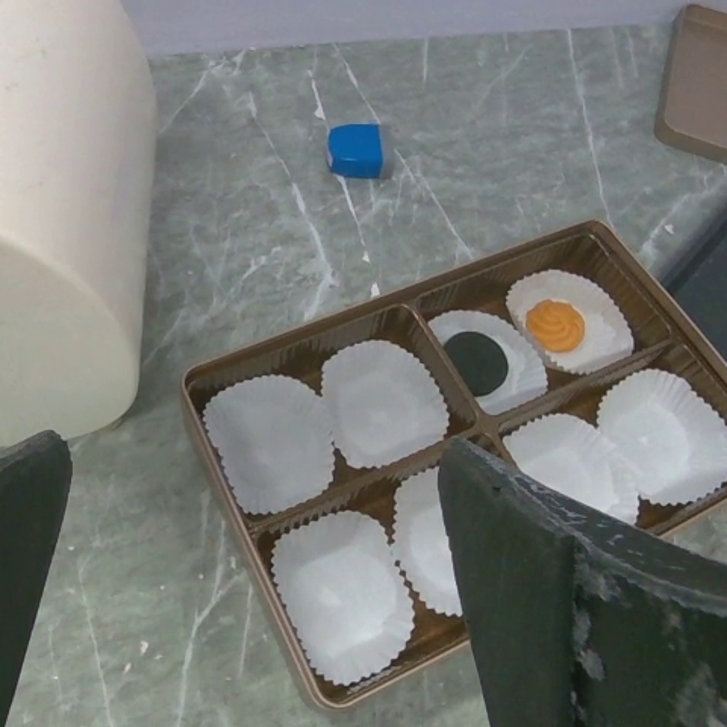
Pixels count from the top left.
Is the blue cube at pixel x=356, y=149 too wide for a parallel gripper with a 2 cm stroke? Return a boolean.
true

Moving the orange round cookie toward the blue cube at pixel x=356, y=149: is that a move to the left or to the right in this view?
left

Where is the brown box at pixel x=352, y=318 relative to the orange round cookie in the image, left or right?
left

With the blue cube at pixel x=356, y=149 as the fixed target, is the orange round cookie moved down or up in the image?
up

